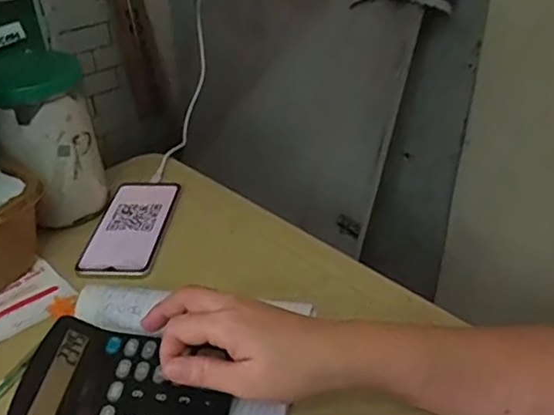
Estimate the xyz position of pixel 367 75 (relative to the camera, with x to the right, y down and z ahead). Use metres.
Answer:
(0.162, -0.236, 1.127)

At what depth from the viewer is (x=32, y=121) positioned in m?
0.592

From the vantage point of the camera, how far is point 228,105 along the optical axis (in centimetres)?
142.7

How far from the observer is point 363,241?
1.167 meters

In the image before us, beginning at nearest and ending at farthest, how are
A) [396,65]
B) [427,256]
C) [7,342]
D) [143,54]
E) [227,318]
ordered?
[227,318], [7,342], [396,65], [427,256], [143,54]

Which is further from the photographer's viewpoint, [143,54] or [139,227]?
[143,54]

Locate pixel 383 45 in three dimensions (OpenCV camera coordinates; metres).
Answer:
(0.174, -0.265, 1.041)

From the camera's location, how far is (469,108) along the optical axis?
43.38 inches

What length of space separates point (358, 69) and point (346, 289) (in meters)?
0.661

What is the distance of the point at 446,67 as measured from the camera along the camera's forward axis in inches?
40.41

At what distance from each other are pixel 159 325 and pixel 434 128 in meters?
0.804

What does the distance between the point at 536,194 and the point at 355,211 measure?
383 mm

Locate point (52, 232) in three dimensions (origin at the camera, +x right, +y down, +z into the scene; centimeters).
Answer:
(-23.6, 2.7, 65.1)

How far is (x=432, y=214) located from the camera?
1.153 metres

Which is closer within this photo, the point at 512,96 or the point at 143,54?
the point at 512,96

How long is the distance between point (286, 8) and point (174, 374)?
90.3cm

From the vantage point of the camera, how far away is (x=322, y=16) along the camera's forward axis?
1.121 meters

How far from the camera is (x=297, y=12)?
1.162m

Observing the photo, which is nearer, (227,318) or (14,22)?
(227,318)

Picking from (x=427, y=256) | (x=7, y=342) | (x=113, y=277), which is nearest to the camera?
(x=7, y=342)

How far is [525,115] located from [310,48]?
1.333 feet

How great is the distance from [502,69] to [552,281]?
1.852ft

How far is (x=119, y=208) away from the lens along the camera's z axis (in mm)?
673
